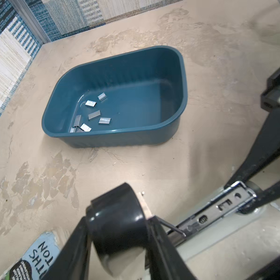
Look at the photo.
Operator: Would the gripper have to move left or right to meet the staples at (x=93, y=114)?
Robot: left
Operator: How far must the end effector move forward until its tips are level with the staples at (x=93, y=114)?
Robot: 25 centimeters
